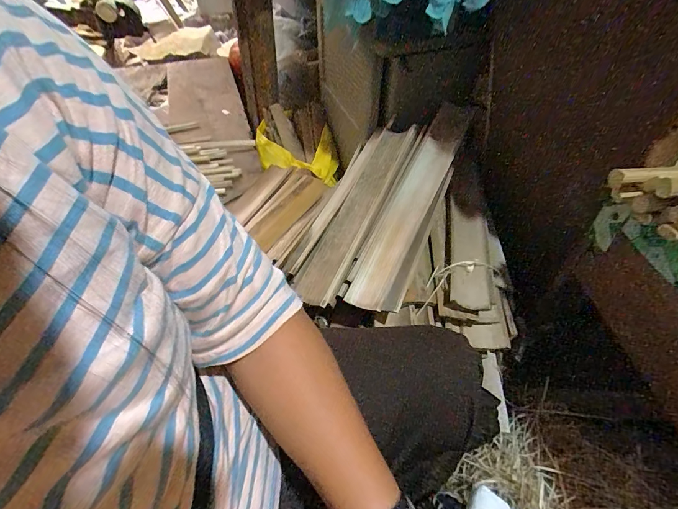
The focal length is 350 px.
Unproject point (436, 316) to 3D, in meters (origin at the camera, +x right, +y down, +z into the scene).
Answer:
(0.162, 0.103, 0.588)

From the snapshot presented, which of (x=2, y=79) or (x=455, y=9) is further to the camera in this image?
(x=455, y=9)

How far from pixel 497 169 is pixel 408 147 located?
0.187m

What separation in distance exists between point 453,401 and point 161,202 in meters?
0.485

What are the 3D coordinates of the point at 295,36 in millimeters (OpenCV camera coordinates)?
(-140, -696, 1124)

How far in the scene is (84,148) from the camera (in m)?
0.189

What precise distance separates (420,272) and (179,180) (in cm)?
47.1

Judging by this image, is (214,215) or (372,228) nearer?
(214,215)

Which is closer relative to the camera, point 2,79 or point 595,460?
point 2,79

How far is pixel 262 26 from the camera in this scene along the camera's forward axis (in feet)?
3.287

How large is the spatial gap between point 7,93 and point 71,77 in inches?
1.34

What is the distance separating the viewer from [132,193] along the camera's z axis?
0.211 meters

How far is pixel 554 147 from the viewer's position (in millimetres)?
501

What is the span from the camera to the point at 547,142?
504 millimetres

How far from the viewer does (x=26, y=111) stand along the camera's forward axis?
0.163 m

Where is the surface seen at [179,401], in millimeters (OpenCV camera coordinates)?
(-105, 96, 231)

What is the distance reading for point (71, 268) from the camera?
16.6 cm

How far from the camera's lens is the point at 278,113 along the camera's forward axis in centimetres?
109.7

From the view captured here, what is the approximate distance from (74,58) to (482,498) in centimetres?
52.2

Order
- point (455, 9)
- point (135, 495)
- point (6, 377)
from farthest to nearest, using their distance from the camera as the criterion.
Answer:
point (455, 9), point (135, 495), point (6, 377)

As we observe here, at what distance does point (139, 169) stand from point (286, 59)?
1136mm

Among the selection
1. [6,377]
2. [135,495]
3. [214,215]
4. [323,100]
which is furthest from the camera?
[323,100]

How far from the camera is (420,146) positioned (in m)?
0.714
